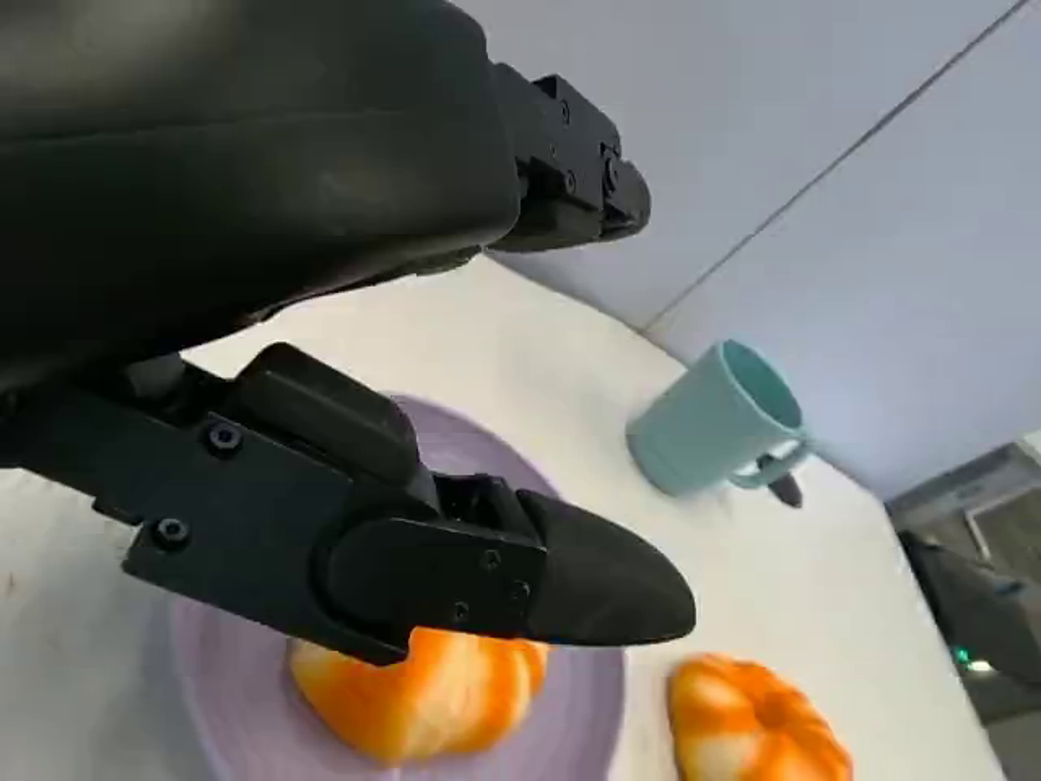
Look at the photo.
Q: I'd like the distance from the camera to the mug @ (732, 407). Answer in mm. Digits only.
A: 408
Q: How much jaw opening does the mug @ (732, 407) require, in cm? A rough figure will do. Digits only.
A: 12
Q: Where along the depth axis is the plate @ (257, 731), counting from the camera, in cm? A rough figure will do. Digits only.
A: 21
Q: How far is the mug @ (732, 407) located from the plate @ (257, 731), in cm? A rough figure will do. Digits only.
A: 31
